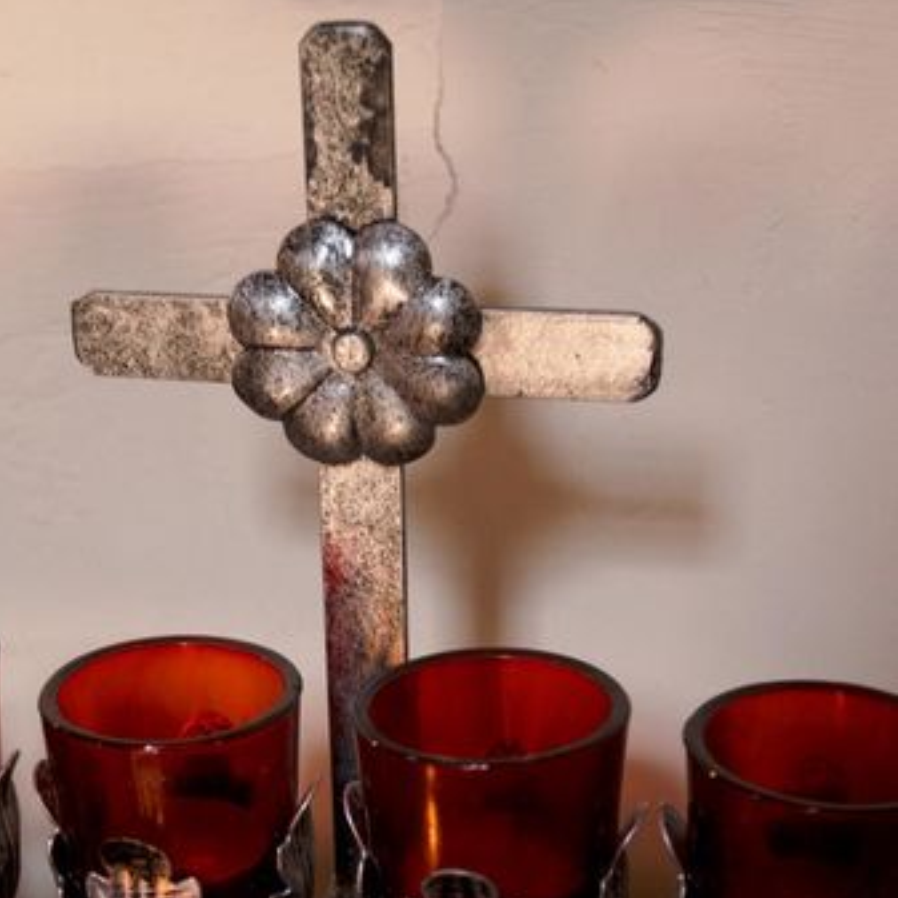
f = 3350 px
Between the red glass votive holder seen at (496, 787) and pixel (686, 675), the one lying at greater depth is pixel (686, 675).
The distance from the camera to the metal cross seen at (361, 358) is 691 millimeters.
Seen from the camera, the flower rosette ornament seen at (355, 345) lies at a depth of 690 millimeters.
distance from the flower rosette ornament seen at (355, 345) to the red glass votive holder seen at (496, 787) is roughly 98 millimeters
